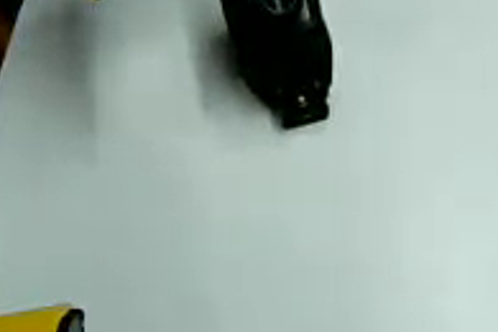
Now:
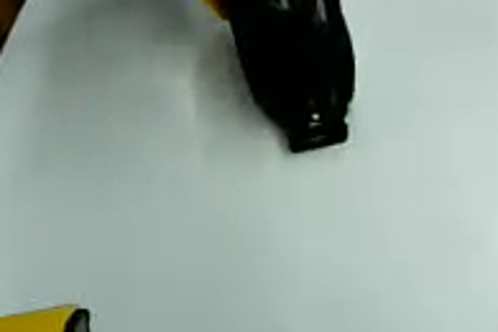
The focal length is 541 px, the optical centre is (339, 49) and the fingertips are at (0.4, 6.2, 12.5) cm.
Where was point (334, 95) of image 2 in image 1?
[316, 81]
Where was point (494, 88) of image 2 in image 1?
[453, 78]
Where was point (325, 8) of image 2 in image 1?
[309, 10]
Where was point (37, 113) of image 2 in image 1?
[47, 109]
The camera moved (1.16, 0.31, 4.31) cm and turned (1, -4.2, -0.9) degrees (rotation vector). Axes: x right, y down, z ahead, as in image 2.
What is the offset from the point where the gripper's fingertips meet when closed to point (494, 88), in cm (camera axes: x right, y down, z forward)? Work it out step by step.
Same point in image 1: (453, 78)
Lens distortion: small
Corrected for the turn = (453, 78) rotated by (-1, 4.2, 0.9) degrees = (495, 90)
Disparity in y = 90 - 88 = 2 px, too small to triangulate
Depth ~ 22.6 cm
Right of the camera ~ 6.7 cm
Down from the camera ~ 1.7 cm
From the fingertips = (right, down, depth) - fingertips = (6.7, 1.7, 22.6) - (0.4, 6.2, 12.5) = (6.3, -4.5, 10.1) cm
Between the fingers? no
